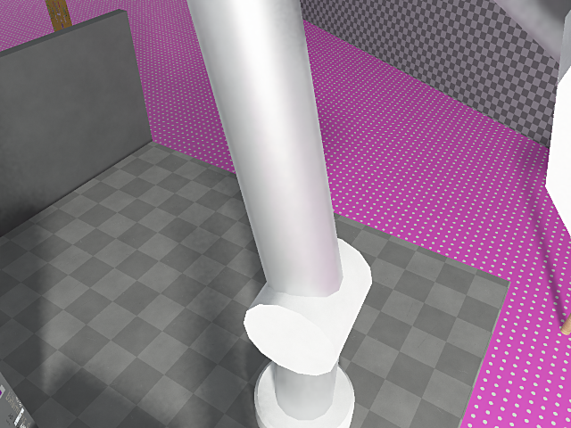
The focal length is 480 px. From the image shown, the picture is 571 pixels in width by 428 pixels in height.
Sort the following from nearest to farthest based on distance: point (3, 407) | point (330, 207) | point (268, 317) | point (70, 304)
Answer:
point (330, 207), point (268, 317), point (3, 407), point (70, 304)

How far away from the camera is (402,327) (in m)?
0.657

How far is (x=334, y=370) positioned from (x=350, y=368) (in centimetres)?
13.8

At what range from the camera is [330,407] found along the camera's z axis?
53.3 centimetres

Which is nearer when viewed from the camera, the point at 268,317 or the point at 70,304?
the point at 268,317

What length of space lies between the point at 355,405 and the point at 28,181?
0.633m

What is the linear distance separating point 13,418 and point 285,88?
442 mm

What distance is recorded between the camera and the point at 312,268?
1.238 feet

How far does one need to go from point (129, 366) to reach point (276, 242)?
0.356 meters

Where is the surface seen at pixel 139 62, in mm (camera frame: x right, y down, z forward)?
(-928, -962, 3056)

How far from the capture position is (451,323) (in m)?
0.664

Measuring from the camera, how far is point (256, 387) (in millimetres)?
553

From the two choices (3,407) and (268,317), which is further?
(3,407)

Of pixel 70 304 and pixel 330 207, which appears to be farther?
pixel 70 304

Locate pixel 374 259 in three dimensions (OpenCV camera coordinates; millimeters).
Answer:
(139, 72, 754)

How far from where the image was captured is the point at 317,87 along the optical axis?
281.2cm

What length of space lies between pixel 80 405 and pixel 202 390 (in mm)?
142

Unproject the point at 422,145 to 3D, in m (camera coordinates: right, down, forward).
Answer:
(0.669, -0.333, 2.345)

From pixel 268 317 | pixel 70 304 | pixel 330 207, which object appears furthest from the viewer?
pixel 70 304

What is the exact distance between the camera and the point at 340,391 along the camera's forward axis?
0.547 metres

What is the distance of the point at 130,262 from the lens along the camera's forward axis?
0.745 meters

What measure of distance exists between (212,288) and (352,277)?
33.1 cm

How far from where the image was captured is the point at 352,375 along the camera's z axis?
601 mm
